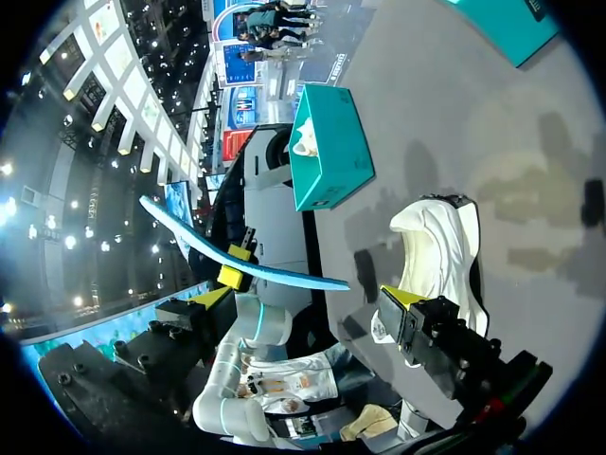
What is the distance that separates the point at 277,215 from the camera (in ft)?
8.96

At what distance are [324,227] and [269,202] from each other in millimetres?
1917

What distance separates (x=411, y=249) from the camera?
26.0cm

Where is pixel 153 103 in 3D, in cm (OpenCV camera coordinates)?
(-500.1, -374.1, 428.6)

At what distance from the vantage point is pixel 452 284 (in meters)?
0.18

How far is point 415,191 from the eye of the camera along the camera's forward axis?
0.34 m

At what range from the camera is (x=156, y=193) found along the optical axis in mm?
5207

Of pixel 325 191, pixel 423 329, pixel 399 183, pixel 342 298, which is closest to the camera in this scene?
pixel 423 329

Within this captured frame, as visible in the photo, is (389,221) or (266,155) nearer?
(389,221)

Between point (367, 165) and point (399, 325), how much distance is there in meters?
0.44

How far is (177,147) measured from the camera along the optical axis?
589.0 cm

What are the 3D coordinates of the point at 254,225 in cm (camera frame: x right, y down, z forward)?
(-71.3, 8.7, 263.8)

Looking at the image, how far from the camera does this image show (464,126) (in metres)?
0.20

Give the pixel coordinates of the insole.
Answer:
(257, 268)

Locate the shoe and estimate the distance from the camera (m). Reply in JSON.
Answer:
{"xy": [306, 140], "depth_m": 0.665}

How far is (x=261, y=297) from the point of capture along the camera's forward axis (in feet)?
8.16

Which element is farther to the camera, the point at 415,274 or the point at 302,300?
the point at 302,300

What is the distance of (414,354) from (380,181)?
435 millimetres

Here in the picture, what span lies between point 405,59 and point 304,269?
8.671ft
